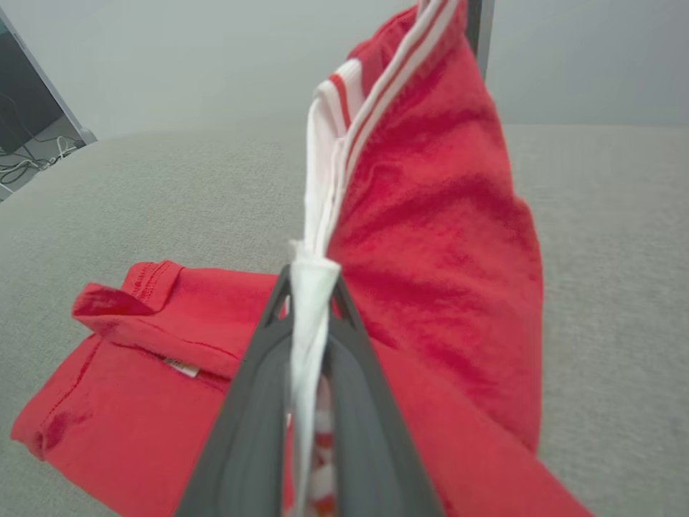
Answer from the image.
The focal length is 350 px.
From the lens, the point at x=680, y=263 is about 21.1 cm away.
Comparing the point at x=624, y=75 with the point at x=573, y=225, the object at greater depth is the point at x=624, y=75.
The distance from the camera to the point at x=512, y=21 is 55.6 cm.
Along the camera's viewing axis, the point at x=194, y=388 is 18.7 cm out.
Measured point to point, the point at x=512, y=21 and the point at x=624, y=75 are 19.4 cm apart.
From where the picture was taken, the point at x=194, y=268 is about 26.1 cm away.
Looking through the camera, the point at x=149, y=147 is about 45.6 cm away.
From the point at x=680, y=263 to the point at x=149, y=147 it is 54.4 cm.
